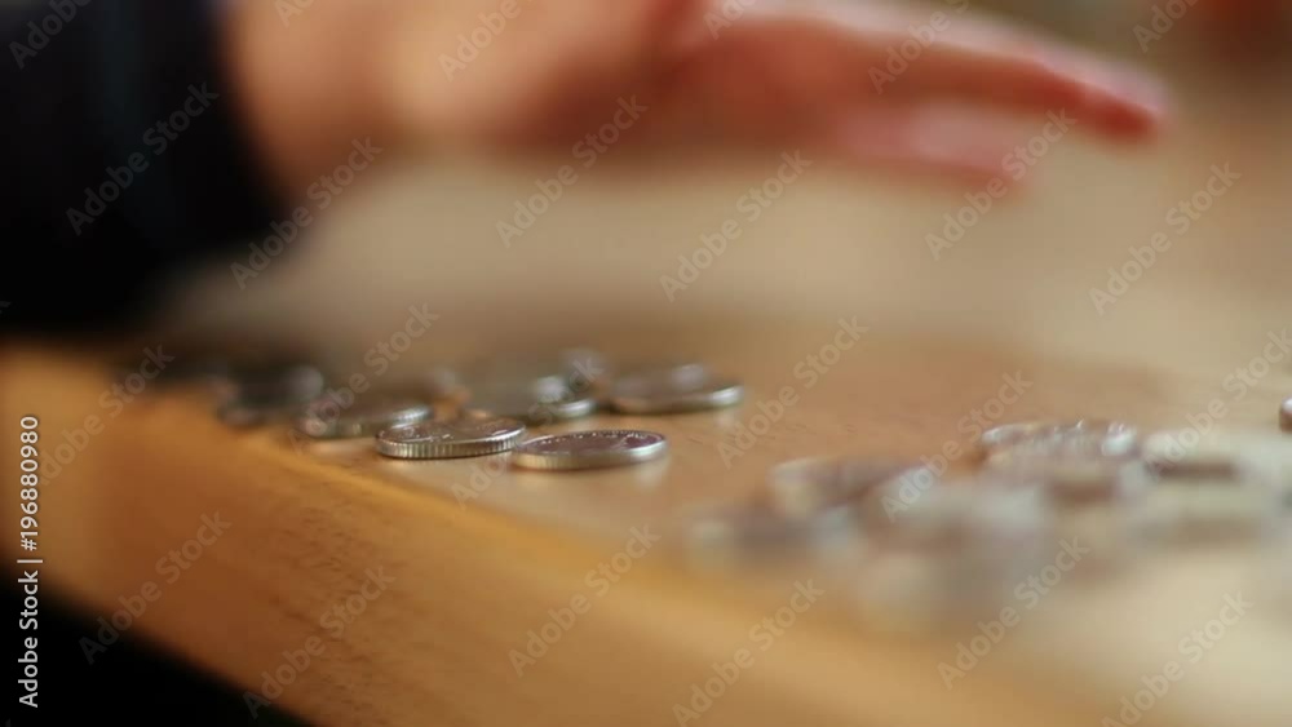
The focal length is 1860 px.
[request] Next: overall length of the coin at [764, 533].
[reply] 0.022 m
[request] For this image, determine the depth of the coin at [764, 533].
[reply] 0.237 m
